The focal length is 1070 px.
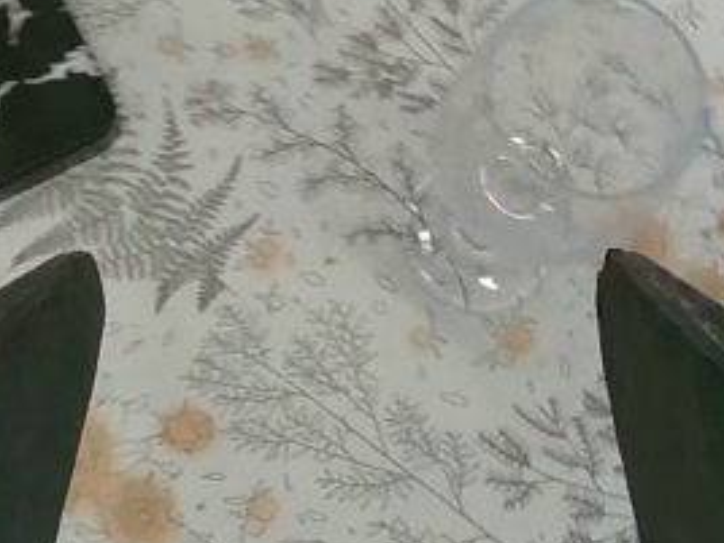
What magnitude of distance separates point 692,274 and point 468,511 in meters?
0.146

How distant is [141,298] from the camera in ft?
1.527

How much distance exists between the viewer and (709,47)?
1.645ft

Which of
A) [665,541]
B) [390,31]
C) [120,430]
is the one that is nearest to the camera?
[665,541]

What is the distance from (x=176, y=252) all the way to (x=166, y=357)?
0.046 m

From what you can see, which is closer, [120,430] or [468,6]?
[120,430]

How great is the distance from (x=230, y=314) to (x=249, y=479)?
6.9 centimetres

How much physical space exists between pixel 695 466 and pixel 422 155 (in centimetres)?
38.0

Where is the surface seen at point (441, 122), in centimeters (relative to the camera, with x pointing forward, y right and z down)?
(48.7, 3.7, -6.9)

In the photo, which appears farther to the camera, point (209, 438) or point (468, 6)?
point (468, 6)

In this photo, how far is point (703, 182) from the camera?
490 mm

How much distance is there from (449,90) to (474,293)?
95 millimetres

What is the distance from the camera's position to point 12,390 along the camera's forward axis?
0.114m

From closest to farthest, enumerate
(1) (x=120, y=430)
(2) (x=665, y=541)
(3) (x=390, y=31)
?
(2) (x=665, y=541)
(1) (x=120, y=430)
(3) (x=390, y=31)

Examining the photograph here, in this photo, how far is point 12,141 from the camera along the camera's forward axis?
45.3cm

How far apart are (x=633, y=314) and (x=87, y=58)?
376 millimetres

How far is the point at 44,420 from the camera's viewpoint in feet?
0.412

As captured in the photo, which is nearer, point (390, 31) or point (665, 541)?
point (665, 541)

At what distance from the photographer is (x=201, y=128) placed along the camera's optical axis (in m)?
0.479

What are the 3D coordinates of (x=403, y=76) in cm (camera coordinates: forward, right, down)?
(48.9, 1.9, -9.1)

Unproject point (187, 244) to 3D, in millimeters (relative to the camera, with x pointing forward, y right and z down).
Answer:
(471, -77, -13)

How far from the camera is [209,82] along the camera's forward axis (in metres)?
0.483

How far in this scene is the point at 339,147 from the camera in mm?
482
